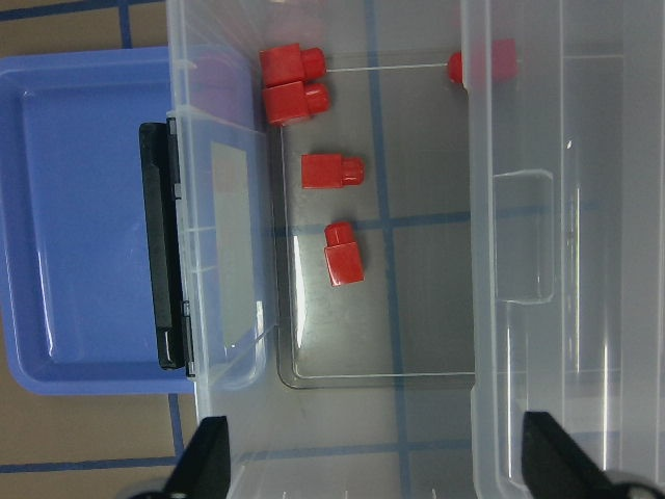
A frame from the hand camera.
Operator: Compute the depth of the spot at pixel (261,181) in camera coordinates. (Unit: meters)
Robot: 0.445 m or so.
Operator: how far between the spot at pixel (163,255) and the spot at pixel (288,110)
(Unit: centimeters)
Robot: Roughly 17.7 cm in a straight line.
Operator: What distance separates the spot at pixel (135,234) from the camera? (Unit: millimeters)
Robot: 488 mm.
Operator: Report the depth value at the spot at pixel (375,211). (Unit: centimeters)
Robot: Estimated at 47.4 cm.
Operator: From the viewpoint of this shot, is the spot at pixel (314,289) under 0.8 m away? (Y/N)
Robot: Y
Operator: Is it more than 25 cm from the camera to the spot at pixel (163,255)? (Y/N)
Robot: Y
